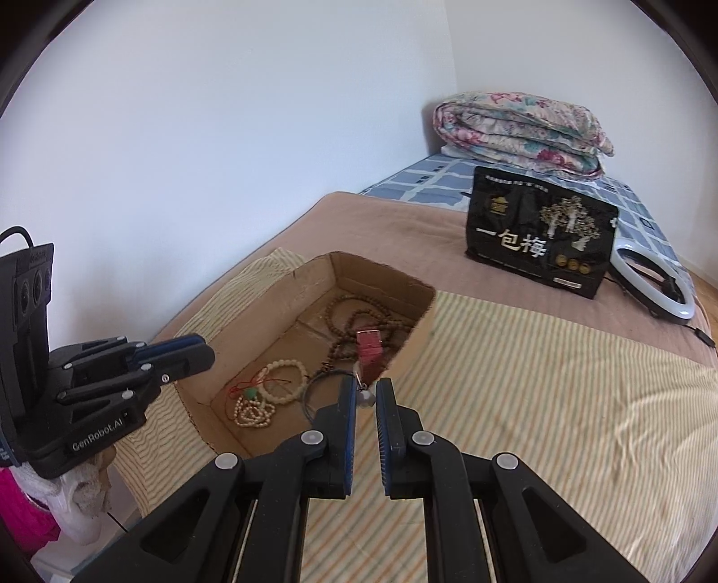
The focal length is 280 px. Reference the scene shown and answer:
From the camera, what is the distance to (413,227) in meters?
0.518

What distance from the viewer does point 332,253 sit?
14.08 inches

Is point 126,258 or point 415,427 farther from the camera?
point 126,258

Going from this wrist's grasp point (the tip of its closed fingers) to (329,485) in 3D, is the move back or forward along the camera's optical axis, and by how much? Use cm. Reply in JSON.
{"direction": "back", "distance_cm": 6.7}

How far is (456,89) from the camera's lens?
3.533 ft

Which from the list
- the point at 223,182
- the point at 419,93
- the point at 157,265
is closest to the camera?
the point at 157,265

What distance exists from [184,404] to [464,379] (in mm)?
280

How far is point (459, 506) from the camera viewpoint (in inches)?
1.87

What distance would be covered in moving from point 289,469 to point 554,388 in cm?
28.8

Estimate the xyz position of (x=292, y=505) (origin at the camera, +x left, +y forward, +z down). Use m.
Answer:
(0.015, 0.049, 0.043)

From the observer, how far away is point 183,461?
0.228 meters

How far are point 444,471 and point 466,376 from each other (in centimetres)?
22.9

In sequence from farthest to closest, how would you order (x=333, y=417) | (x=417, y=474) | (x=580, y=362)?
1. (x=580, y=362)
2. (x=333, y=417)
3. (x=417, y=474)

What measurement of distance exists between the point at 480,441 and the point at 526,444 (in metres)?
0.047

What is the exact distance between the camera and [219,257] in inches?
18.96

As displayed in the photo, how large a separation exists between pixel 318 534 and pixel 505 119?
4.037 feet

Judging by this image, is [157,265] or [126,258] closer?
[126,258]

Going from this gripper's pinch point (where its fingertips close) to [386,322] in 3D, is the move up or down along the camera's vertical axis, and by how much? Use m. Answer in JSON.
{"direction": "up", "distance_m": 0.023}

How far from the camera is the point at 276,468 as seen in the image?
0.202 ft

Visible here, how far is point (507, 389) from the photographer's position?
250 mm

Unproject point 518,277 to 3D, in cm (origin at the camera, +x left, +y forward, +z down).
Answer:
(-24.2, 37.4, -5.3)

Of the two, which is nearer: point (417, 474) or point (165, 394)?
point (417, 474)

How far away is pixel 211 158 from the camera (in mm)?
386

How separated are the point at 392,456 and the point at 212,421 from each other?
25.1 cm

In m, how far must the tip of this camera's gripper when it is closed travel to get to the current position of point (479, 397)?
0.174

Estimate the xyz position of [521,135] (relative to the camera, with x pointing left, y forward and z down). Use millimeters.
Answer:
(-611, 764, -673)

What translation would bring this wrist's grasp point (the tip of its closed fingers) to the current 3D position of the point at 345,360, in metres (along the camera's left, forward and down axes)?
(0.019, 0.173, 0.017)
